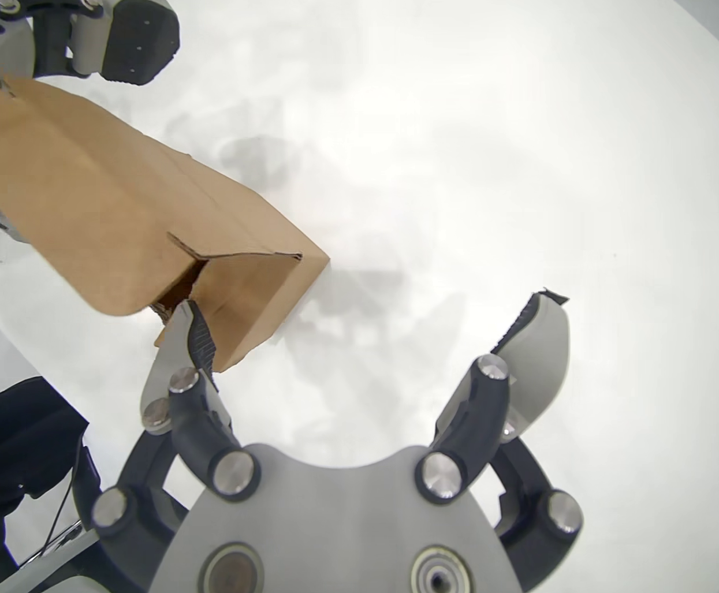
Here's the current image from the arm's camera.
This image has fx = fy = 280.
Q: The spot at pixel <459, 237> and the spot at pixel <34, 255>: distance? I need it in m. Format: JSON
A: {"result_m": 0.391}
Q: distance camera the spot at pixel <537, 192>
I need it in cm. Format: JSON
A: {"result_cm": 20.0}
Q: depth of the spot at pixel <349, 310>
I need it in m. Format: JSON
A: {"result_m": 0.224}
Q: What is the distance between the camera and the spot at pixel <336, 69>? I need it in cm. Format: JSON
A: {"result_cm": 19.8}
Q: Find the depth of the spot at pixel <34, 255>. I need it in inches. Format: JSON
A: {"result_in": 9.2}
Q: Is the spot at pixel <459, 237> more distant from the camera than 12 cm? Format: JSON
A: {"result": true}
